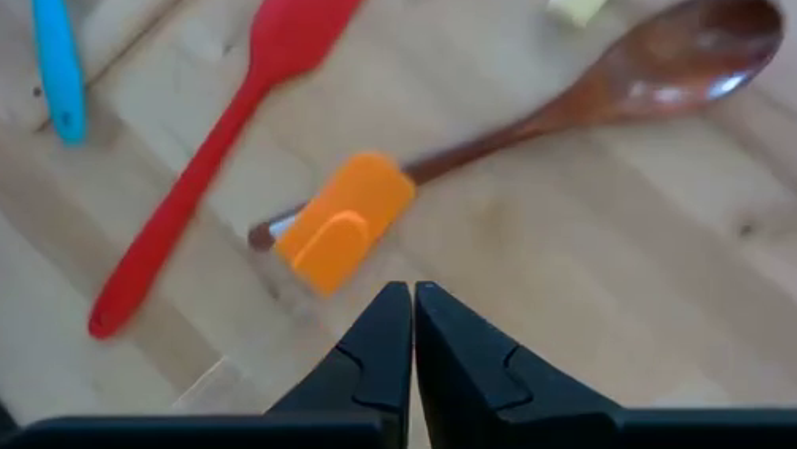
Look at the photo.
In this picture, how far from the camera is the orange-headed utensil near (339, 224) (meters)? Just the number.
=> 0.212
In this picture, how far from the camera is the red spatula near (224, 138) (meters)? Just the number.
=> 0.235
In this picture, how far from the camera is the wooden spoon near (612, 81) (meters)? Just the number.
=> 0.205
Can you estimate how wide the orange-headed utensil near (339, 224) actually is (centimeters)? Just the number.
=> 3.2
